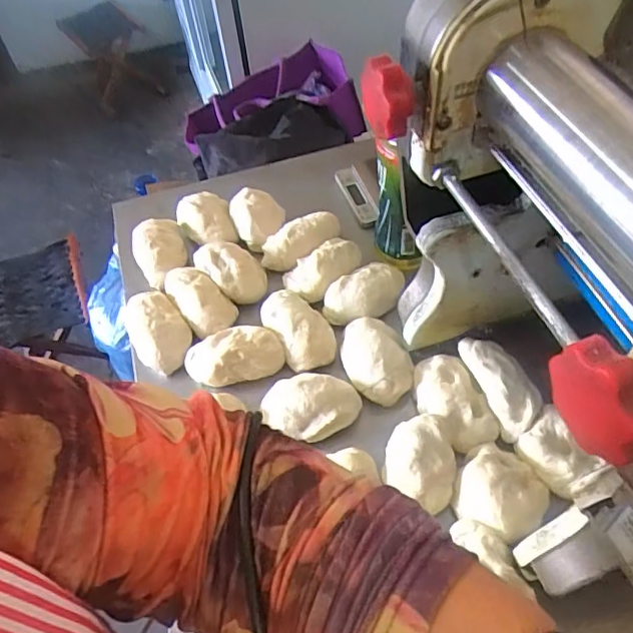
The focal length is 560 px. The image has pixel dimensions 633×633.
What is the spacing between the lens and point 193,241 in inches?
26.45

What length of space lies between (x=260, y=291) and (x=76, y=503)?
441 mm

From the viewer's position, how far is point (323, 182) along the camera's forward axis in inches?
29.07

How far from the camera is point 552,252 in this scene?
0.48m

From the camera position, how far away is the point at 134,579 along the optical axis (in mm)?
212

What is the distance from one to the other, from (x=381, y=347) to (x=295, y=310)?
0.10 metres

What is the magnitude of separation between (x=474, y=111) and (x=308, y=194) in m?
0.40

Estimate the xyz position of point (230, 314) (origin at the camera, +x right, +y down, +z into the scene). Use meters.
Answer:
(-0.092, -0.002, 0.602)

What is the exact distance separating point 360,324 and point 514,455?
19.2 cm

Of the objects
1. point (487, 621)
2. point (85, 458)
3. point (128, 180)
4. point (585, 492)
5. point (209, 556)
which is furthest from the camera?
point (128, 180)

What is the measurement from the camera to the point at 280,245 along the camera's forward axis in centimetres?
63.9

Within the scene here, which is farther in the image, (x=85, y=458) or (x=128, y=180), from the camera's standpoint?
(x=128, y=180)

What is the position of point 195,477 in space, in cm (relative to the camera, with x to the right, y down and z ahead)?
(-4.8, 6.4, 22.4)

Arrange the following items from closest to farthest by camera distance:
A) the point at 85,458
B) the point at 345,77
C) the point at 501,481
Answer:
the point at 85,458 → the point at 501,481 → the point at 345,77

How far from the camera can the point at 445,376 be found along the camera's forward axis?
1.734 ft

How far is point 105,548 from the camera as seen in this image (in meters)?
0.20

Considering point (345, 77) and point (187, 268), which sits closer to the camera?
point (187, 268)

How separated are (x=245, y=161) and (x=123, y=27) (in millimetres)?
1455

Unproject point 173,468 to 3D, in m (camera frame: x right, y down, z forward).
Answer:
(-0.056, 0.060, 0.221)

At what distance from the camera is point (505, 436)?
0.51 meters

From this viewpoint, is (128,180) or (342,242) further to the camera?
(128,180)

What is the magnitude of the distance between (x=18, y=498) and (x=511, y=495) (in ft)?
1.26

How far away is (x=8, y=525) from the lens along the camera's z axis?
18.3 centimetres
